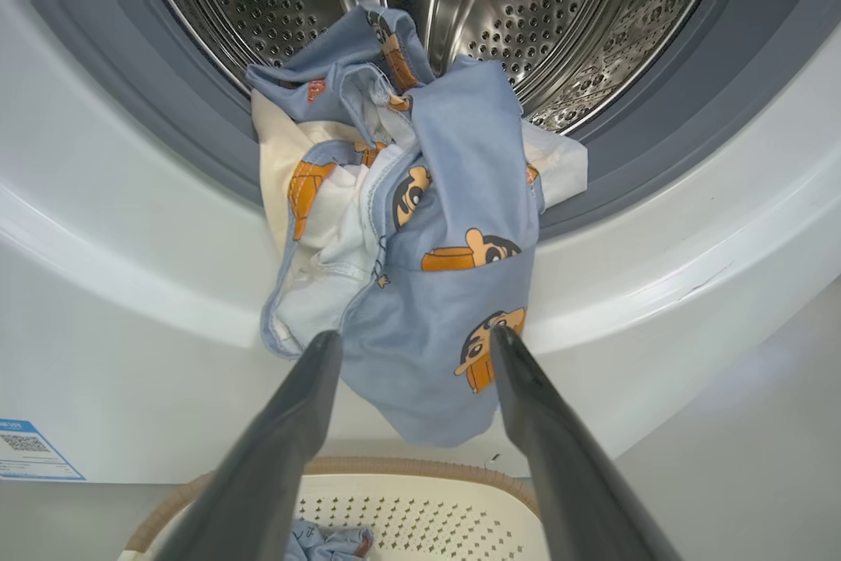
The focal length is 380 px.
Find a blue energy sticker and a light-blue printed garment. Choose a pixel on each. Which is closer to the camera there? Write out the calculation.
Blue energy sticker: pixel (2, 443), depth ≈ 25.2 cm
Light-blue printed garment: pixel (428, 258), depth ≈ 16.5 cm
Compare the depths: 16.5 < 25.2
Closer: light-blue printed garment
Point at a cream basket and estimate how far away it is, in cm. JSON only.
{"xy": [413, 467], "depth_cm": 28.8}
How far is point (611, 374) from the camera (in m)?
0.29
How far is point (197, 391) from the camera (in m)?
0.24
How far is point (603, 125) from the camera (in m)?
0.23
